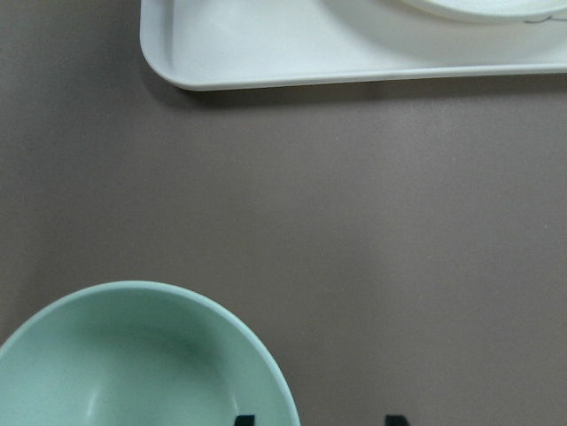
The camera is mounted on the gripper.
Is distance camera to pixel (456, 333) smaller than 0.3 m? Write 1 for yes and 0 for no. 1
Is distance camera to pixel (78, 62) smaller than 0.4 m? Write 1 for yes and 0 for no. 1
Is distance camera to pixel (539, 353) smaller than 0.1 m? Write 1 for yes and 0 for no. 0
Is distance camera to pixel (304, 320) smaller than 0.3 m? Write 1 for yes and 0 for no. 1
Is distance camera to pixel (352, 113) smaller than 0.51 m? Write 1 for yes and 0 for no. 1
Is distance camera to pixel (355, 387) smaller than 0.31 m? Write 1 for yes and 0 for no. 1
